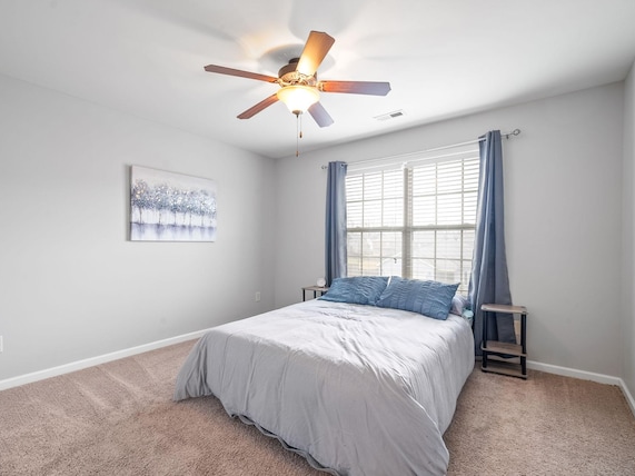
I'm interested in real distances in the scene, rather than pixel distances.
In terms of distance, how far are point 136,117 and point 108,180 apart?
2.49 feet

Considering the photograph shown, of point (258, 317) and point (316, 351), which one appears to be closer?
point (316, 351)

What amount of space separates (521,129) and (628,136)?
782 mm

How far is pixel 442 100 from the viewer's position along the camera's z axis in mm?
3012

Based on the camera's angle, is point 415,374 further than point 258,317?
No

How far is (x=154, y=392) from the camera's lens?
2551 mm

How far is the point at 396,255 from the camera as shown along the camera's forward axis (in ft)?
12.8

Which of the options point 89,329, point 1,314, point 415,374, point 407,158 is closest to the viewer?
point 415,374

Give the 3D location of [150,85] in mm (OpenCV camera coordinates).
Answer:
(-1416, -1298, 2694)

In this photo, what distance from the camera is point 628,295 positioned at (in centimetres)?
250

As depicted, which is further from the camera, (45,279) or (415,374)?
(45,279)

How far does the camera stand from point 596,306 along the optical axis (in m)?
2.77

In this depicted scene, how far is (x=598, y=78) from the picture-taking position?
103 inches

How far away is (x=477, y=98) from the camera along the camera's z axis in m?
2.97

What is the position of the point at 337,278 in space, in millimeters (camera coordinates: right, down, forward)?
(241, 488, 3843)

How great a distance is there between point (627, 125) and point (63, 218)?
4.81 meters

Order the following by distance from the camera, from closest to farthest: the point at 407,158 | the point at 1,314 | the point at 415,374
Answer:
1. the point at 415,374
2. the point at 1,314
3. the point at 407,158

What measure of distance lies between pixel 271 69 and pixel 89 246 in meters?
2.37

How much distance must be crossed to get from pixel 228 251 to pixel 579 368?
3.96 meters

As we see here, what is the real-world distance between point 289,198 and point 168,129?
1.88 meters

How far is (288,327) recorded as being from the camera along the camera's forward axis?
2392mm

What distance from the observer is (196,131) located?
12.6 ft

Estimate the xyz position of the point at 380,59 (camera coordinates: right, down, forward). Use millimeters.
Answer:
(462, -1301, 2334)
